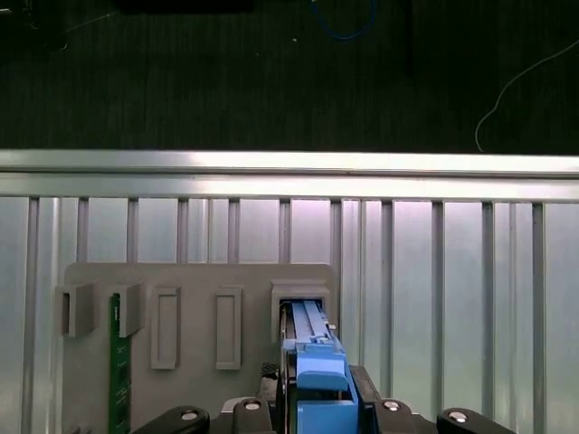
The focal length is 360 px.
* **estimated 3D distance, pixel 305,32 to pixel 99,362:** 1080 millimetres
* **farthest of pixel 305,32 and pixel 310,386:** pixel 305,32
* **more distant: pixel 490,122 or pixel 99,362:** pixel 490,122
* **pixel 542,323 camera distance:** 277 millimetres
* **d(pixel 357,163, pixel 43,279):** 260 millimetres
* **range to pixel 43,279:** 275 millimetres
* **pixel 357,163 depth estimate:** 278 millimetres
